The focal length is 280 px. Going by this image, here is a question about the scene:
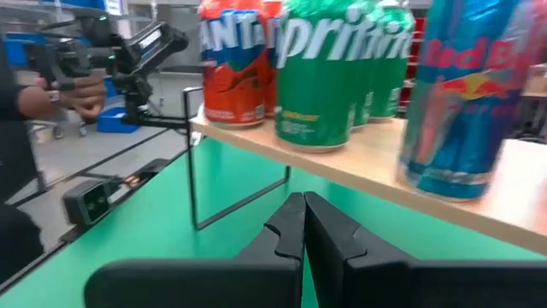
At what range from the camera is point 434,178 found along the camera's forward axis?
16.4 centimetres

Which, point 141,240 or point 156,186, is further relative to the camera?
point 156,186

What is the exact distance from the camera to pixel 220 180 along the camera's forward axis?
0.52 meters

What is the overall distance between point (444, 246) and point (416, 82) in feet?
0.94

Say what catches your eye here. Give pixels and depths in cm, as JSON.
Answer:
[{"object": "green can", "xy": [329, 73], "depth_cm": 20.5}, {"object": "blue can", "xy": [474, 102], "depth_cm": 14.2}]

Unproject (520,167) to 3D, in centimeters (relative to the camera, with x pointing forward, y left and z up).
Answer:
(22.0, -19.9, -1.0)

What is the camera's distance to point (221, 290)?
35 mm

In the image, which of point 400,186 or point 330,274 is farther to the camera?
point 400,186

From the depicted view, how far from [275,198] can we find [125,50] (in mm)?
574

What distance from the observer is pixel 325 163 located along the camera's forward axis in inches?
8.61

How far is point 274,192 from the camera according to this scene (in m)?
0.48

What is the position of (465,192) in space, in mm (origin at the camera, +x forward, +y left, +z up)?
(161, -113, -22)

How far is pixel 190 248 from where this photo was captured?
1.134 feet

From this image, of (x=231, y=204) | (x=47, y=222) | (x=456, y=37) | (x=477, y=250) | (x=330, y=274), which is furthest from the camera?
(x=47, y=222)

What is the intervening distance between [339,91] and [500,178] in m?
0.13

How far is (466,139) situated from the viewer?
0.491 ft

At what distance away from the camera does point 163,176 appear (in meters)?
0.52

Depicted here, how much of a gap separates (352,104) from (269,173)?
344 mm
